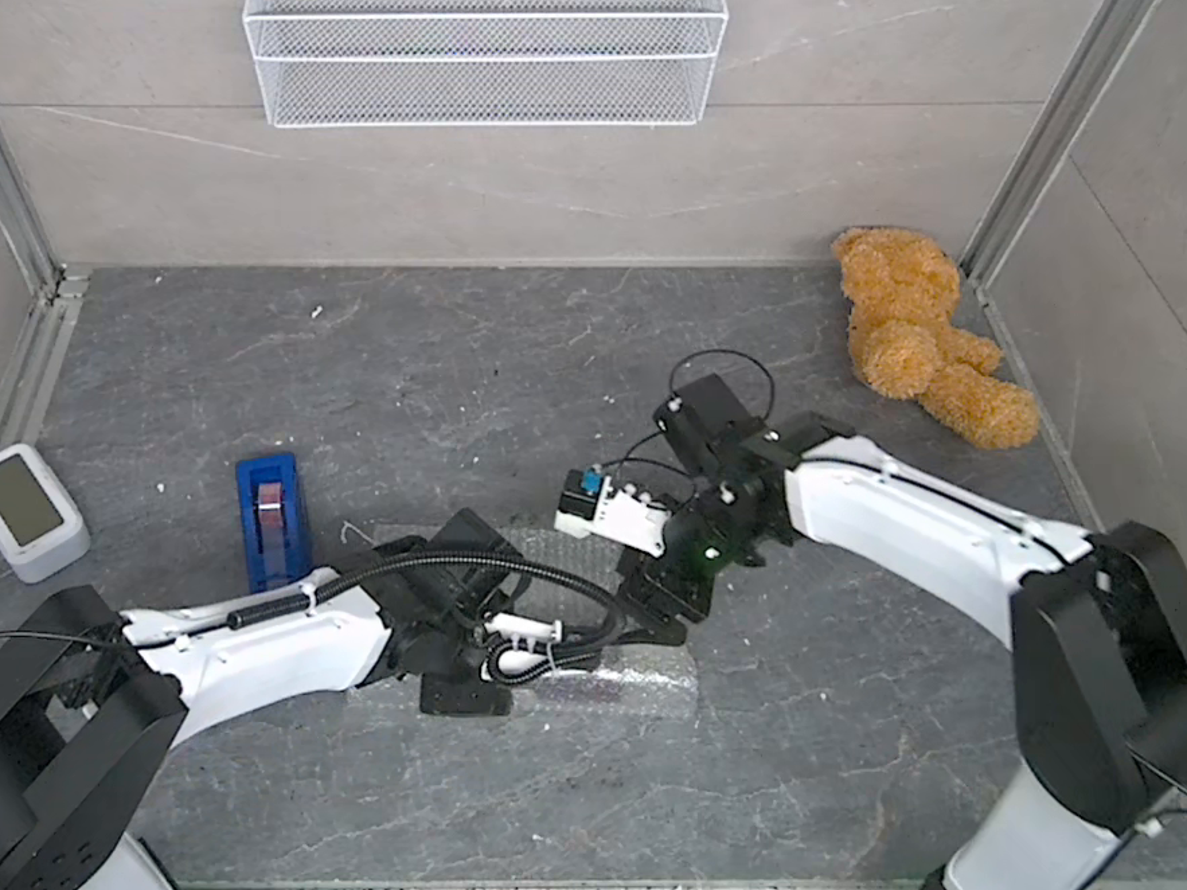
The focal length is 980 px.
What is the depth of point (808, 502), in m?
0.63
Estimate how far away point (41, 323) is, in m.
1.25
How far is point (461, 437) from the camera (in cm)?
107.8
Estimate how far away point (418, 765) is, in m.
0.85
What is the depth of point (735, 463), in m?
0.68
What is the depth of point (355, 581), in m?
0.61
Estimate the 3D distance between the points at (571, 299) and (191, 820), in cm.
69.7
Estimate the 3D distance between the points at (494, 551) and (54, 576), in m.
0.50
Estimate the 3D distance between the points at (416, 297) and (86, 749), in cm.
80.6
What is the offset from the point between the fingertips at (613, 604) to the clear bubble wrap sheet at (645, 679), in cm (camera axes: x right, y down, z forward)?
2.3, 5.6, -3.3
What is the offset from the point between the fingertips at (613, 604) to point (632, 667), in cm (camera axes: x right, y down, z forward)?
1.2, 4.7, -2.9
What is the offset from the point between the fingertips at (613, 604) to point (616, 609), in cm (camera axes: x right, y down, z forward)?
-0.9, -1.5, -7.6
